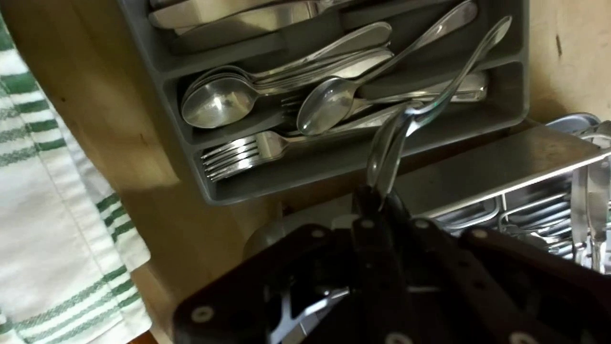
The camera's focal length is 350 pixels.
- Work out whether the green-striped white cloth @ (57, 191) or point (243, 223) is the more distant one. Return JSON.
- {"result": "point (243, 223)"}
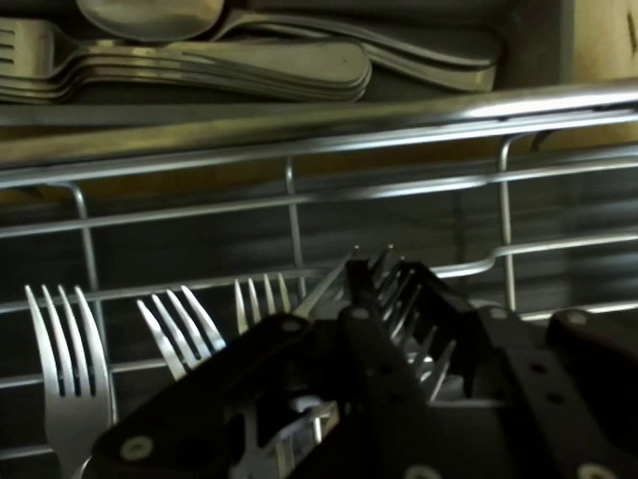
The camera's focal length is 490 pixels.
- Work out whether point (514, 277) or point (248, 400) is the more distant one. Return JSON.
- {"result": "point (514, 277)"}
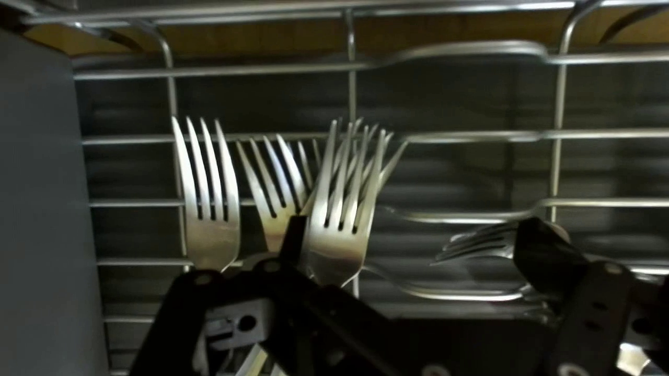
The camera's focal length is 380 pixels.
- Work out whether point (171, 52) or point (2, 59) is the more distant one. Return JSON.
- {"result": "point (171, 52)"}
